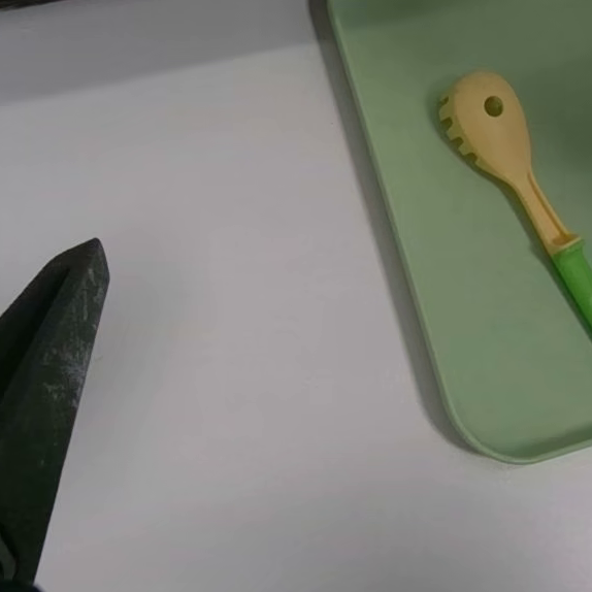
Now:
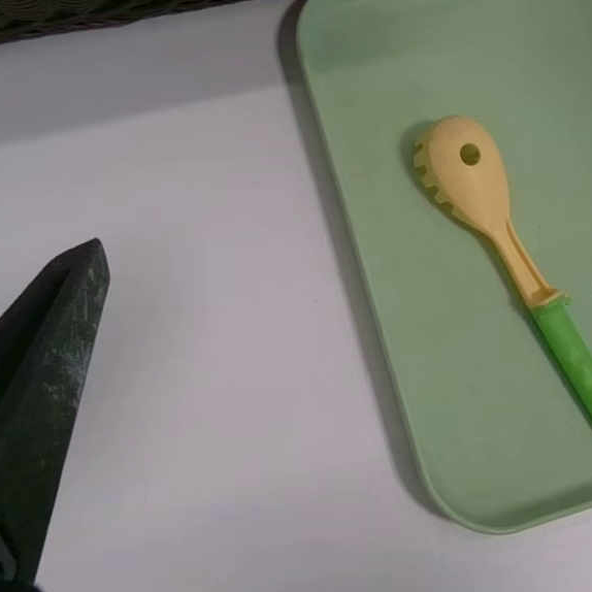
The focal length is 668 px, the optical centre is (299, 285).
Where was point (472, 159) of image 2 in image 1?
[496, 111]
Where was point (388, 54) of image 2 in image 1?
[414, 13]
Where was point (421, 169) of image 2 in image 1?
[446, 122]
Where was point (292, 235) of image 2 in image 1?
[324, 184]
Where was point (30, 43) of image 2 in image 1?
[73, 2]
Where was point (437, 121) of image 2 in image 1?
[462, 75]
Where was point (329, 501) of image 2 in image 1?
[362, 434]
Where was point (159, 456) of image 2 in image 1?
[200, 390]
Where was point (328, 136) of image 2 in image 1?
[359, 90]
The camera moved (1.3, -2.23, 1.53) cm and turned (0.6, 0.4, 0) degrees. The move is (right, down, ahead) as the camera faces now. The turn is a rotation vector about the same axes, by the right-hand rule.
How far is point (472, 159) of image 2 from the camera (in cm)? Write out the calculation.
Match in image 1: (496, 111)
Lens distortion: small
Corrected for the turn = (496, 111) rotated by (-0.6, -0.4, 0) degrees = (490, 119)
Disparity in y = 119 - 159 = -40 px
Pixels from centre = 119 - 285 = -166 px
Depth = (focal length * move down - pixels from centre * move ahead) / disparity = (668 * (-2.23) - (-166) * 1.53) / (-40) = (-1489.64 - (-253.98)) / (-40) = -1235.66 / (-40) = 30.9 cm
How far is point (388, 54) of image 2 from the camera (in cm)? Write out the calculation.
Match in image 1: (414, 13)
Lens distortion: small
Corrected for the turn = (414, 13) rotated by (-0.6, -0.4, 0) degrees = (409, 21)
Disparity in y = 21 - 54 = -33 px
Pixels from centre = 21 - 285 = -264 px
Depth = (focal length * move down - pixels from centre * move ahead) / disparity = (668 * (-2.23) - (-264) * 1.53) / (-33) = (-1489.64 - (-403.92)) / (-33) = -1085.72 / (-33) = 32.9 cm
